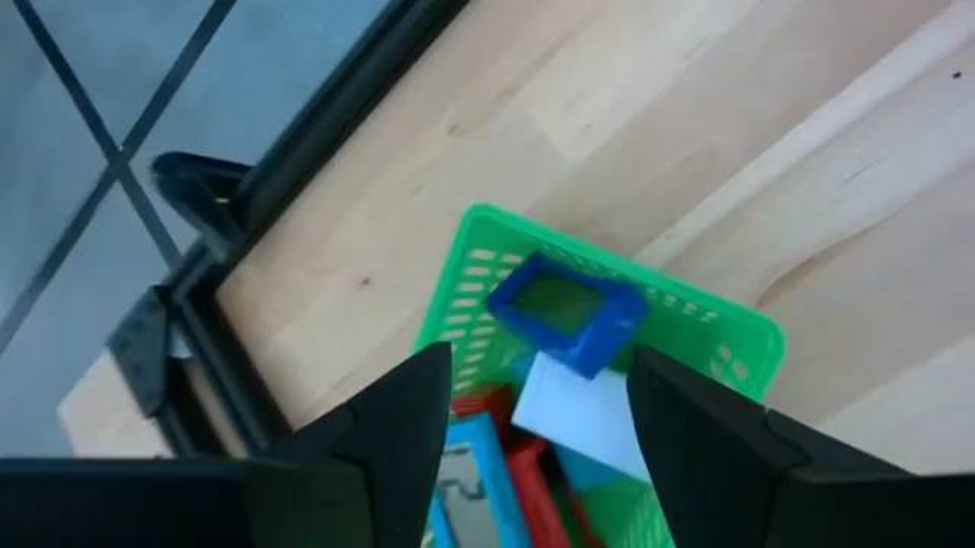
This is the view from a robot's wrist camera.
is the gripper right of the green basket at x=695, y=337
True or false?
false
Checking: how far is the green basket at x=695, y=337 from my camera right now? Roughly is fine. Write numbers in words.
twenty centimetres
